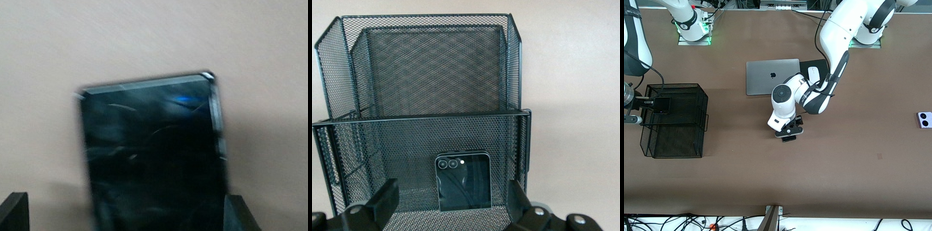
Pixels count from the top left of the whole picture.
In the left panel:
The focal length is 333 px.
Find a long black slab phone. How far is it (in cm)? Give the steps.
Position in the image: (154, 174)
Edge pixels: (90, 188), (226, 172)
Span in the image = sqrt((226 - 90)^2 + (188 - 172)^2) = 137 px
Actual span: about 7.0 cm
Depth = focal length * actual span / span in the image = 333 * 7.0 / 137 = 17.0 cm
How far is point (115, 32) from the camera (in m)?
0.173
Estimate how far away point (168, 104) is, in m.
0.166
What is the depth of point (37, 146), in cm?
17.7
